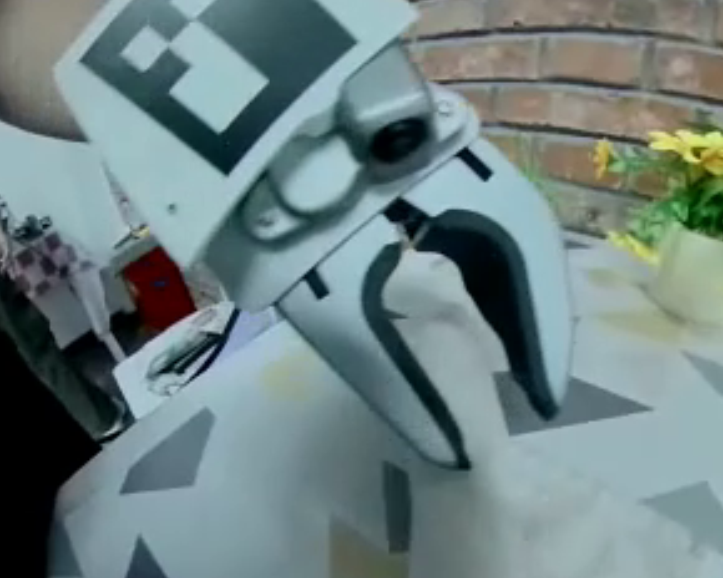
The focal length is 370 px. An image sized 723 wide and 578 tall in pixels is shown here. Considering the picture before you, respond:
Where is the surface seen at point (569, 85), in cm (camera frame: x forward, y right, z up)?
(38.8, 21.4, 24.6)

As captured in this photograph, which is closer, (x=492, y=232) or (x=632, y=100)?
(x=492, y=232)

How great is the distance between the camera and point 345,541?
0.512ft

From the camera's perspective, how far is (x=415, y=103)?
10.2cm

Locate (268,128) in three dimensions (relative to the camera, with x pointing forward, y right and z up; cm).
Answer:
(10.1, -2.4, 4.1)

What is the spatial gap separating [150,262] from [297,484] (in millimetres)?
1637

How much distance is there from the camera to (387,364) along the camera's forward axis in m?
0.13

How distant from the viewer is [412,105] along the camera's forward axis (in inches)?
4.01

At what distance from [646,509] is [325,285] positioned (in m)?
0.18

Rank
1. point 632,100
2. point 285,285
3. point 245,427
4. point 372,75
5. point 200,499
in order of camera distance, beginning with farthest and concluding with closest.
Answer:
point 632,100, point 245,427, point 200,499, point 285,285, point 372,75

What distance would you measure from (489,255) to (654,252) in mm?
220

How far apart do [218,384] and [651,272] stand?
394 millimetres

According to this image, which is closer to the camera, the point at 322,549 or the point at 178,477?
the point at 322,549

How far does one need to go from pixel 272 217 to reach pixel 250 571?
0.518ft

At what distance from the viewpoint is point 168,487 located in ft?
0.70

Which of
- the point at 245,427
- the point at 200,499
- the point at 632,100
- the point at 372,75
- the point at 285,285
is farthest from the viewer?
the point at 632,100

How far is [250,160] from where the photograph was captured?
0.10 m

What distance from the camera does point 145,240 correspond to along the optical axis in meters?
1.56

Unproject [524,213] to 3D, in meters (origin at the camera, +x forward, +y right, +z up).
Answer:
(0.131, 0.057, 0.030)

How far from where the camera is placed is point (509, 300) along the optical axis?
5.48 inches

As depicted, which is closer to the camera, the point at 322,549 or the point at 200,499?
the point at 322,549

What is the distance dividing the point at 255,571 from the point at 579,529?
0.16 m

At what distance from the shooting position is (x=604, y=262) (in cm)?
37.5
